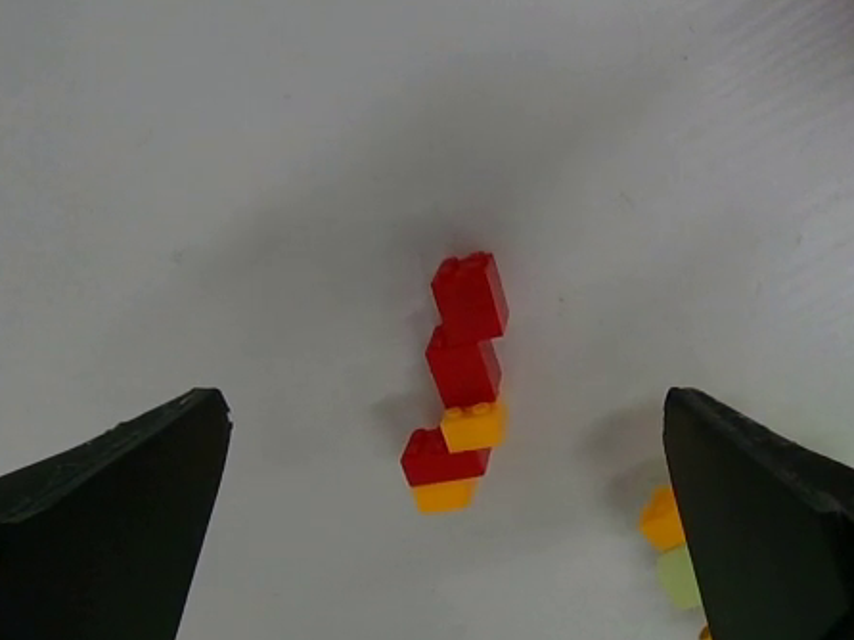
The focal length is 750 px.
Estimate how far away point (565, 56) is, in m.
0.190
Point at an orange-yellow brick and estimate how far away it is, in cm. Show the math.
Pixel: (661, 527)
Opposite edges: (653, 495), (667, 549)
Size in the image = √((667 − 653)² + (549 − 495)²) = 56 px
True size ≈ 1.6 cm
Depth = focal length × true size ÷ size in the image = 750 × 1.6 ÷ 56 = 21.4 cm
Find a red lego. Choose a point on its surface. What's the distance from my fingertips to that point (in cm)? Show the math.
Where the fingertips would meet: pixel (439, 404), depth ≈ 14.9 cm
Red lego: pixel (470, 297), depth ≈ 20.6 cm
Forward = object depth − fingertip depth = 20.6 − 14.9 = 5.7 cm
Right of the fingertips ≈ 0.6 cm
Down from the fingertips ≈ -2.3 cm
Distance = √(forward² + right² + down²) = √(5.7² + 0.6² + (-2.3)²) = 6.2 cm
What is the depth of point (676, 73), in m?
0.187
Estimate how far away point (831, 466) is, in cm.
9.9
